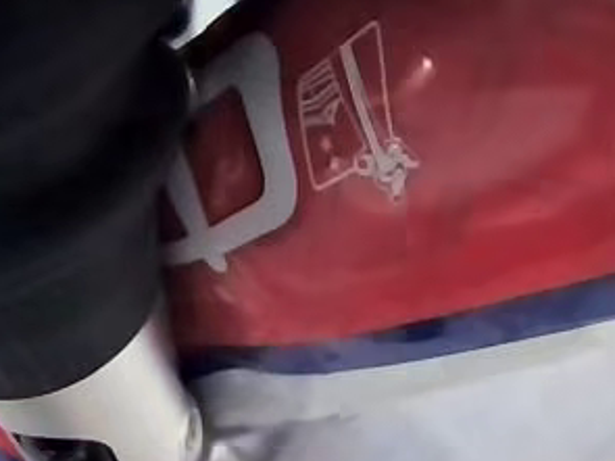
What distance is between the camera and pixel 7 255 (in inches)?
3.05

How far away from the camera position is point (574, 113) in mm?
108

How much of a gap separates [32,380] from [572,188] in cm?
9.7

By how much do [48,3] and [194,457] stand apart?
10.1cm

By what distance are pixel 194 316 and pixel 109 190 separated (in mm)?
55

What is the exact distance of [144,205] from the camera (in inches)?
3.68

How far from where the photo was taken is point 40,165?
7.7cm

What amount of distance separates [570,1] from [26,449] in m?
0.123

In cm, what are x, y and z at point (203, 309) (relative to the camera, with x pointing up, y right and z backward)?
(-1.7, -2.3, -13.6)

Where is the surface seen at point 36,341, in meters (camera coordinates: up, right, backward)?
(-0.017, -0.042, -0.095)

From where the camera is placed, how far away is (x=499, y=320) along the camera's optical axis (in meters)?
0.130

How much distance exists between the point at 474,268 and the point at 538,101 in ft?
0.111

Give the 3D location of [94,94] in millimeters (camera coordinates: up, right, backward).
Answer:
(16, -26, -75)

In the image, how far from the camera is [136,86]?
86mm

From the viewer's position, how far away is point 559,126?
0.360 ft

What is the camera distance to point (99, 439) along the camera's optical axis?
0.113m

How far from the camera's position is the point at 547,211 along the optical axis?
0.385ft
